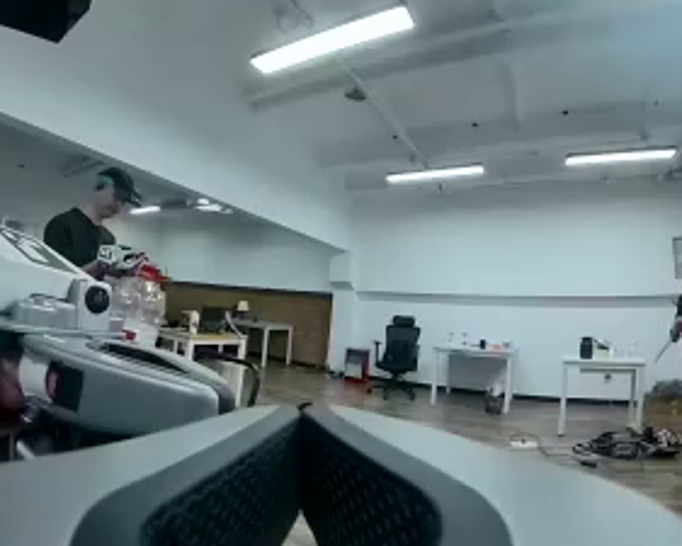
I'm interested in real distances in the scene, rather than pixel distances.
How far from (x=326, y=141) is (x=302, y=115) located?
79.5cm

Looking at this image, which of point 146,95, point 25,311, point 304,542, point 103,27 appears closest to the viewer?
point 25,311

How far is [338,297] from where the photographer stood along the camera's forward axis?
6.810m

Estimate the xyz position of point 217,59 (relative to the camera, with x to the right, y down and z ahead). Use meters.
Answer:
(-1.367, -2.391, 3.524)

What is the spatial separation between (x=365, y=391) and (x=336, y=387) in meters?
0.459

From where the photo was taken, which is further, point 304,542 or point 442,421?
point 442,421

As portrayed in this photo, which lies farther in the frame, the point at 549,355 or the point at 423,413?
the point at 549,355

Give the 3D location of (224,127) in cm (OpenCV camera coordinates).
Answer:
(-134.1, -168.2, 387.1)

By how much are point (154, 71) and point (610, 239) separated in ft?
20.485

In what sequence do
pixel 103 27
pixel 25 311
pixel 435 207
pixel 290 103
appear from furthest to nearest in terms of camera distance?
1. pixel 435 207
2. pixel 290 103
3. pixel 103 27
4. pixel 25 311

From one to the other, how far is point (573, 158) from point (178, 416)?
4712mm

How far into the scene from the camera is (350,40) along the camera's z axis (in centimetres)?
218.1

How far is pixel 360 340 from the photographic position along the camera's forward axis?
6590 mm

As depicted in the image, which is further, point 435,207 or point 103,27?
point 435,207

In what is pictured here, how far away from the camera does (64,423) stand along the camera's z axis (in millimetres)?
138

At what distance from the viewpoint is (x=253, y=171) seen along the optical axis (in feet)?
14.377

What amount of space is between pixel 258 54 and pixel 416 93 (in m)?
2.197

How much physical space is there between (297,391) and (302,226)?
93.92 inches

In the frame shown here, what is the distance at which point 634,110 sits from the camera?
352.4 centimetres

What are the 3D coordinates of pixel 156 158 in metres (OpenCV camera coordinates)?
(-1.783, -1.087, 3.147)

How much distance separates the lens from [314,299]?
23.191 feet

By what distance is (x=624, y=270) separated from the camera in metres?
4.644

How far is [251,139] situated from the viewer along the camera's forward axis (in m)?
4.279
